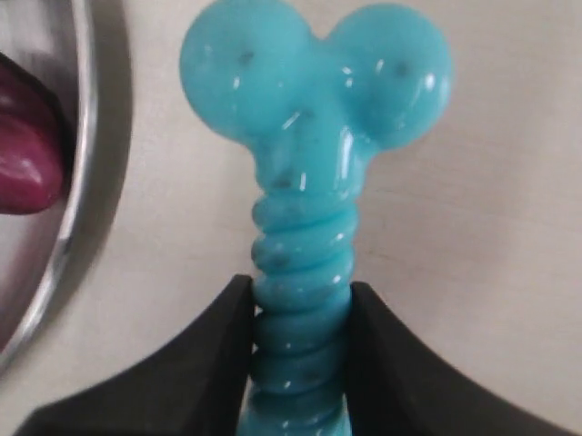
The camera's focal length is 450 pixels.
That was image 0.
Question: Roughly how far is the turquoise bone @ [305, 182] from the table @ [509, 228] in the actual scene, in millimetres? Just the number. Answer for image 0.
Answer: 89

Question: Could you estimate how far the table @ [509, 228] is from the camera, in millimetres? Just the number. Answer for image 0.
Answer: 149

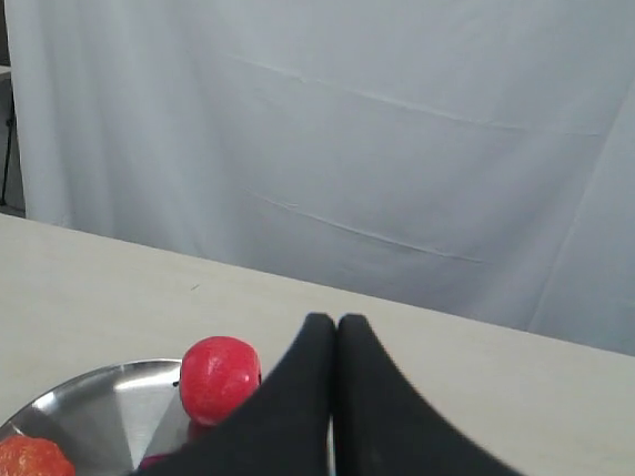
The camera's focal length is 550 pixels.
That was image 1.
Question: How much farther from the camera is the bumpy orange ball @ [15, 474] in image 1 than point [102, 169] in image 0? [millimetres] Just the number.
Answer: 272

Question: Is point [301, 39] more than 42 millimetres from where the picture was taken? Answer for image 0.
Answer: yes

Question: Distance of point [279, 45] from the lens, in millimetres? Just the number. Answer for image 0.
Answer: 86

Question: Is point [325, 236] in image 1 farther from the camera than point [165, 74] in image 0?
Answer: yes

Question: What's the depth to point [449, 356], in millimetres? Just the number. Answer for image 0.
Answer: 153

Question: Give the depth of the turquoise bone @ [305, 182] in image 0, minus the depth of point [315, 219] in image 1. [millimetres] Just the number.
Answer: -1009

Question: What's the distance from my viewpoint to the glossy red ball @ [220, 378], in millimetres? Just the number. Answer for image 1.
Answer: 512

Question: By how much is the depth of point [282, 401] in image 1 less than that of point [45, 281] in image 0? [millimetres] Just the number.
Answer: 47

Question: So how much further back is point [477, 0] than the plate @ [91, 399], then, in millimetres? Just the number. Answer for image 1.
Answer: 281

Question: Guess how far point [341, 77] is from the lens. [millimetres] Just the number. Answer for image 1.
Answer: 944

